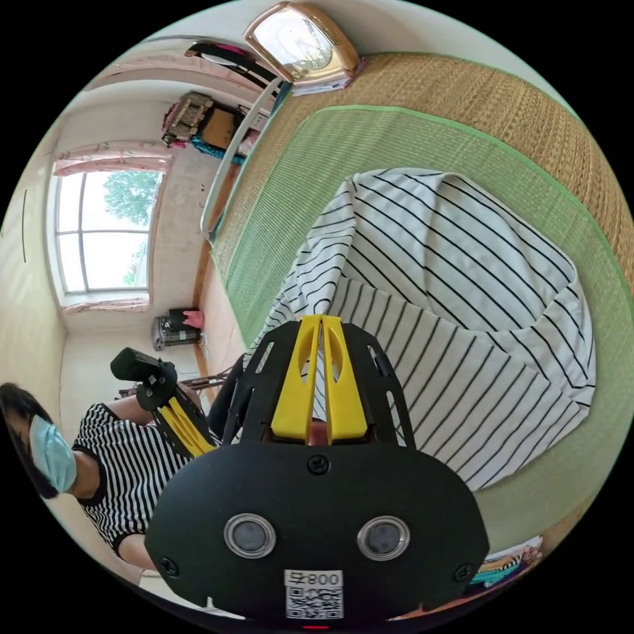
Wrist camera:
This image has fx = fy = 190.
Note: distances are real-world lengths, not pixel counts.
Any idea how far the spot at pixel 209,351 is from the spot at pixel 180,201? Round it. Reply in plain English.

I'd say 2.5 m.

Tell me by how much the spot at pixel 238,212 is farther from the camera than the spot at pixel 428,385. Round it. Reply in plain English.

By about 0.4 m.

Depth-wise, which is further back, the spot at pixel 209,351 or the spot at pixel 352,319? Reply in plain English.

The spot at pixel 209,351 lies farther out.

